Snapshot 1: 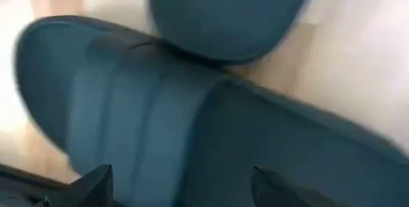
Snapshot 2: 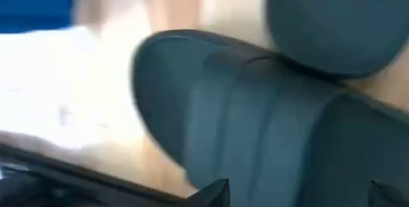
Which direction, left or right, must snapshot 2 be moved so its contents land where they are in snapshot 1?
left
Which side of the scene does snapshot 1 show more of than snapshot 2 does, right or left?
right
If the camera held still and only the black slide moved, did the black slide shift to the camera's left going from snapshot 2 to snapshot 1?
yes
